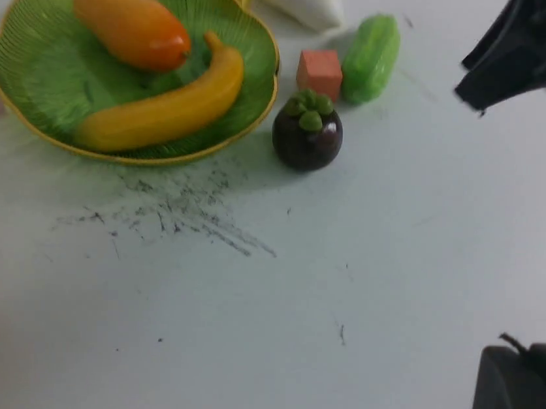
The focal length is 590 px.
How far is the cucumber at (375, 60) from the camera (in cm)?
55.2
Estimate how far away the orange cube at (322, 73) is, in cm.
52.4
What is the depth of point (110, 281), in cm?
42.4
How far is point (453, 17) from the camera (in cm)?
66.0
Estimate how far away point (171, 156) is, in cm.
48.1
